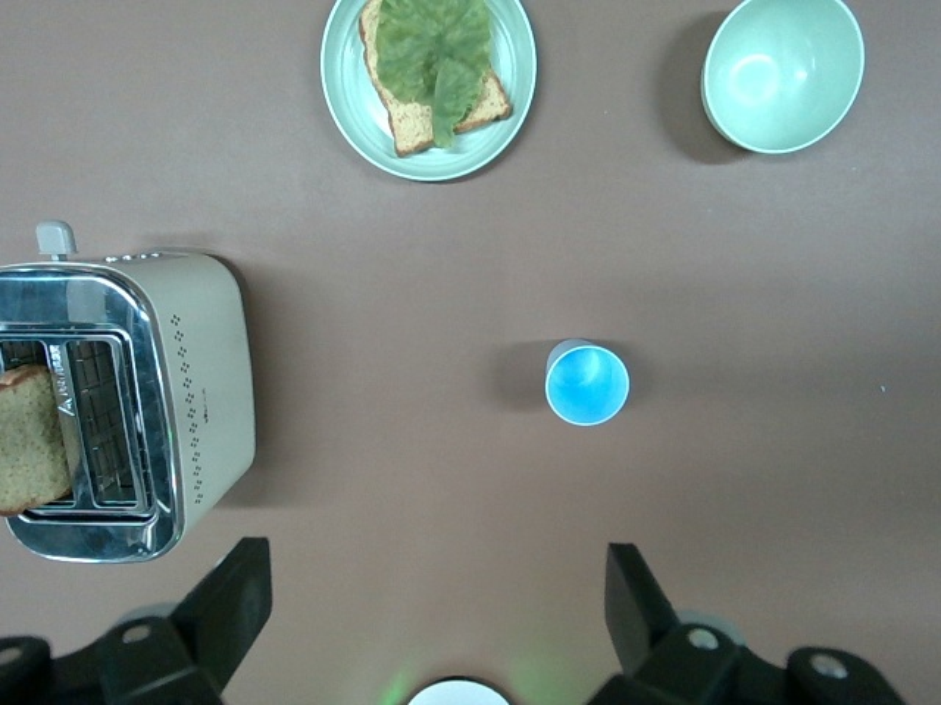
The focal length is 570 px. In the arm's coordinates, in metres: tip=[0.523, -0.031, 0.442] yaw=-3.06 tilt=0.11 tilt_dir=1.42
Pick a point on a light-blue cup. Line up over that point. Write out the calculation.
Light-blue cup: at (585, 378)
Spot straight below the gripper: (476, 333)
Offset right in the image ≈ 0.113 m
Offset up in the image ≈ -0.045 m
Image right, in the arm's axes = (cos(yaw), sin(yaw)) = (cos(-3.06), sin(-3.06)) = (-0.997, -0.082)
Image up, in the arm's axes = (-sin(yaw), cos(yaw)) = (0.082, -0.997)
Move = offset right × image right + offset up × image up = 0.113 × (-0.997, -0.082) + (-0.045) × (0.082, -0.997) = (-0.116, 0.036) m
New position = tip + move = (0.523, -0.031) + (-0.116, 0.036) = (0.407, 0.005) m
Length of the move = √((-0.116)² + 0.036²) = 0.121 m
Lined up to begin with (within 0.02 m)? 0.121 ≥ 0.02, so no
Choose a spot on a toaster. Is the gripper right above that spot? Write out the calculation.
Toaster: at (138, 337)
Spot straight below the gripper: (476, 333)
Offset right in the image ≈ -0.253 m
Offset up in the image ≈ 0.029 m
Image right, in the arm's axes = (cos(yaw), sin(yaw)) = (cos(-3.06), sin(-3.06)) = (-0.997, -0.082)
Image up, in the arm's axes = (-sin(yaw), cos(yaw)) = (0.082, -0.997)
Move = offset right × image right + offset up × image up = -0.253 × (-0.997, -0.082) + 0.029 × (0.082, -0.997) = (0.255, -0.008) m
New position = tip + move = (0.523, -0.031) + (0.255, -0.008) = (0.778, -0.039) m
Length of the move = √(0.255² + (-0.008)²) = 0.255 m
Lined up (within 0.02 m)? 0.255 ≥ 0.02, so no
